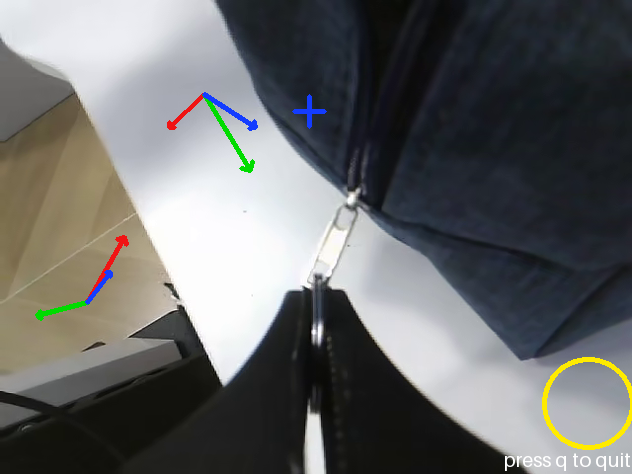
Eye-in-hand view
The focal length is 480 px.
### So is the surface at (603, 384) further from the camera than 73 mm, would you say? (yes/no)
yes

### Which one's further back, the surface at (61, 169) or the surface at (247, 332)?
the surface at (61, 169)

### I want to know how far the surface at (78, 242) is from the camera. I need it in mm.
1145 mm

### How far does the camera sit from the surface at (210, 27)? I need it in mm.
252 mm

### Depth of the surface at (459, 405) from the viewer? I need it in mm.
178 mm

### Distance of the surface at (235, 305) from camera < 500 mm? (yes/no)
yes

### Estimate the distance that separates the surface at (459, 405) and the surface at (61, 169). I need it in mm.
1270 mm

